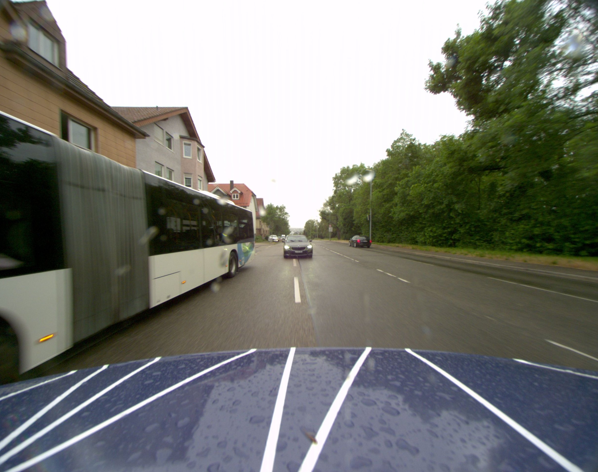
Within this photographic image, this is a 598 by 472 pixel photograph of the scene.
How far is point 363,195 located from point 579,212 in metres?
26.5

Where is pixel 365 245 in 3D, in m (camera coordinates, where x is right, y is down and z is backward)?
(7.28, 1.09, -24.77)

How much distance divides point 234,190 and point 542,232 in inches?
1620

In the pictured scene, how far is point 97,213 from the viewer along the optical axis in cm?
302

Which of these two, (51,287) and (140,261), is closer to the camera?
(51,287)

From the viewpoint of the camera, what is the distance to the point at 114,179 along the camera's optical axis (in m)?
3.34

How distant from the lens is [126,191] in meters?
3.55

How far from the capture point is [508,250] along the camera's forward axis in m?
14.7

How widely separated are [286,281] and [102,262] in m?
5.42

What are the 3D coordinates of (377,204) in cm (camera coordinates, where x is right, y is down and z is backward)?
(1070, -425, -3072)

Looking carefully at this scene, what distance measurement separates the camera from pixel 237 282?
7.88 meters

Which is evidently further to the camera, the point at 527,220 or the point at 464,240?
the point at 464,240

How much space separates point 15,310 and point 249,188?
46284 millimetres

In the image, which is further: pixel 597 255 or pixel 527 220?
pixel 527 220

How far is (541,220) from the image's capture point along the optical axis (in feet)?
45.9

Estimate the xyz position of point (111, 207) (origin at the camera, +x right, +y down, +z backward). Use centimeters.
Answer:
(-279, -43, -327)

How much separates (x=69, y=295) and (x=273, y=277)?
6367 mm

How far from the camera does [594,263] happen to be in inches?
405

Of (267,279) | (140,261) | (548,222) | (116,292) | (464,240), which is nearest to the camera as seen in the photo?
(116,292)

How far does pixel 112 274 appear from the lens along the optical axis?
3221mm

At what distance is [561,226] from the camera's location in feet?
39.4

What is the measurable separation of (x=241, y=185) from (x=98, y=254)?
46748 mm

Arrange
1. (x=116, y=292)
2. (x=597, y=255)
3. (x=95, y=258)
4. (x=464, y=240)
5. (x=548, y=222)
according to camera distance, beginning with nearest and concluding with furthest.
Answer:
(x=95, y=258) < (x=116, y=292) < (x=597, y=255) < (x=548, y=222) < (x=464, y=240)
